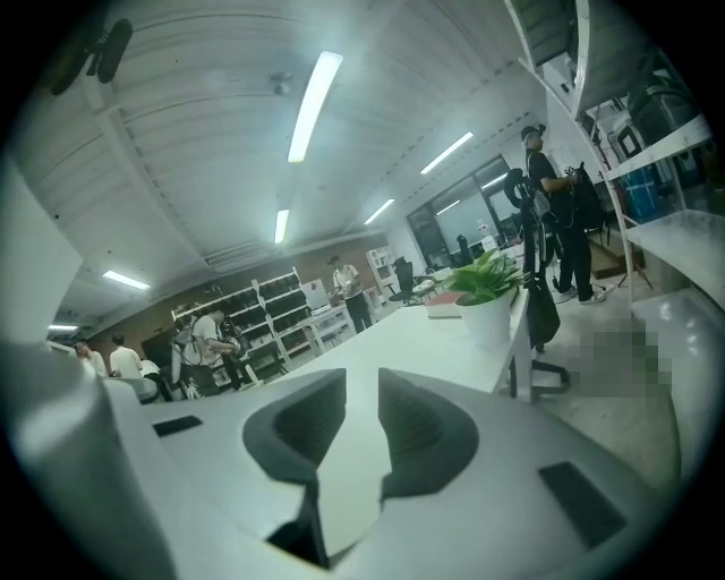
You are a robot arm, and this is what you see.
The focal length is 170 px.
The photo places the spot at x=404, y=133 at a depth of 2.04 m.
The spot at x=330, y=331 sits 2.21 m from the camera.
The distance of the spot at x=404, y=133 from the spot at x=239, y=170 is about 2.39 m.
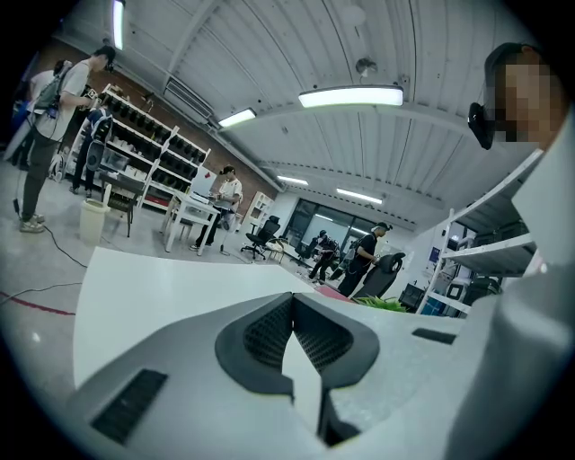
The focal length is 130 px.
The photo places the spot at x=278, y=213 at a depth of 5.04 m.
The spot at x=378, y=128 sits 1.48 m from the camera.
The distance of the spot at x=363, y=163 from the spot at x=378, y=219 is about 2.32 m.
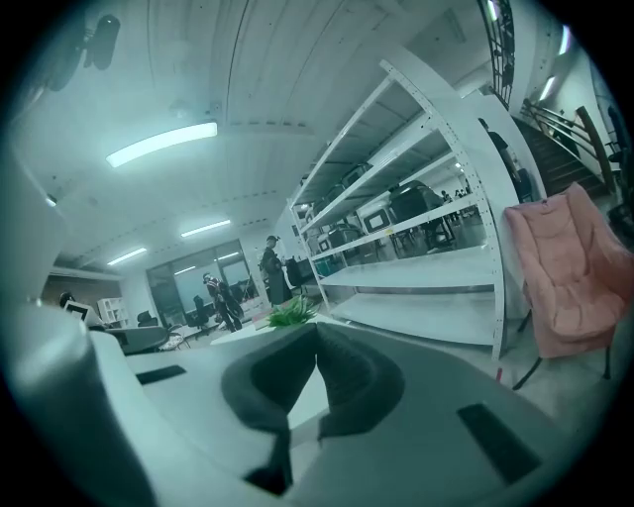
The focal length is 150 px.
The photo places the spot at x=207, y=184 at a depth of 2.14 m.
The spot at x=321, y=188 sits 1.89 m from the camera.
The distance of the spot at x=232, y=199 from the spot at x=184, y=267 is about 2.63 m.
